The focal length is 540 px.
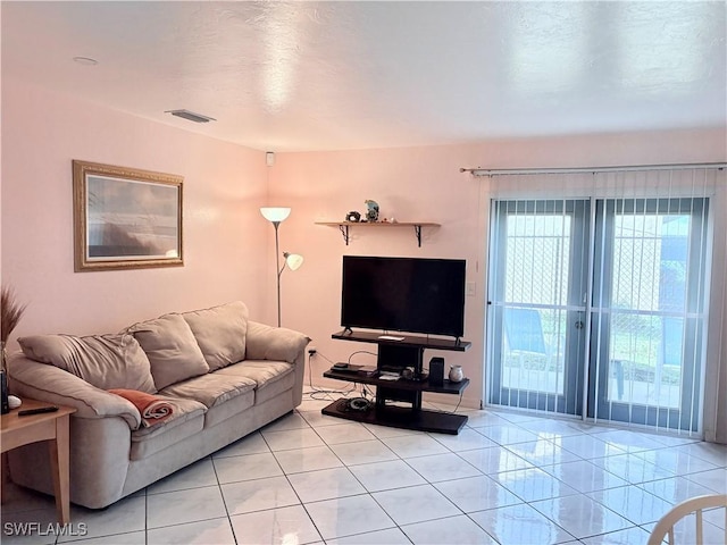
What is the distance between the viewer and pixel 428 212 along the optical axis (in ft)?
16.4

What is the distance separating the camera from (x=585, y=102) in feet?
11.0

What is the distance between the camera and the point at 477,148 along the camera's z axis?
4.81 m

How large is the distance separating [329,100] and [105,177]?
66.0 inches

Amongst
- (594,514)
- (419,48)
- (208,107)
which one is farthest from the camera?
(208,107)

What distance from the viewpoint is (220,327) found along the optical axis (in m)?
4.43

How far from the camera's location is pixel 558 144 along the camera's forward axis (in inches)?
178

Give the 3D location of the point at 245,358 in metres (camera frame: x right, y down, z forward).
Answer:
(-0.99, 0.73, 4.59)

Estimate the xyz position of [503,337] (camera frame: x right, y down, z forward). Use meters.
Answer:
(1.23, 0.57, 4.76)

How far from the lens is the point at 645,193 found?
4.23 metres

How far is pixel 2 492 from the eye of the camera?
10.0 feet

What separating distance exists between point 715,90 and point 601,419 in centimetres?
268

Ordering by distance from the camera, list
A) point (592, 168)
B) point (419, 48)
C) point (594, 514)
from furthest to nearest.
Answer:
point (592, 168) → point (594, 514) → point (419, 48)

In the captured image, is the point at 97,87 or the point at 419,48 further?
the point at 97,87

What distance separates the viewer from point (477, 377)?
4.87 m

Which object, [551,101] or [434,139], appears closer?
[551,101]

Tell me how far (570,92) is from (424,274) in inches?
74.3

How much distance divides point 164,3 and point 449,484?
117 inches

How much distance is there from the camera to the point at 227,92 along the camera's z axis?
10.8ft

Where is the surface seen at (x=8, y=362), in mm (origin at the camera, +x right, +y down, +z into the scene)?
(-1978, 503, 3025)

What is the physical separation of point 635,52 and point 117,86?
2.81m

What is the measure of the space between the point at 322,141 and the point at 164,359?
2339 mm

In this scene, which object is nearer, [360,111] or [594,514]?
[594,514]
